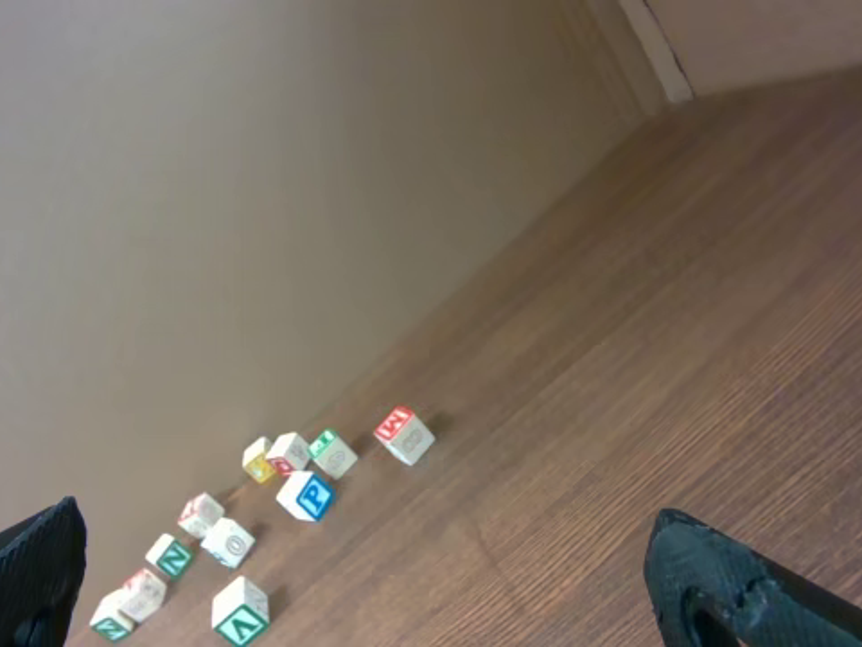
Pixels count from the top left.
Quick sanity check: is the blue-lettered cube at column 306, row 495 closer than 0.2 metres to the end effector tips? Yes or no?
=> No
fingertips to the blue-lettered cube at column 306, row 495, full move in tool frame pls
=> 0.052 metres to the left, then 0.260 metres down, then 0.307 metres forward
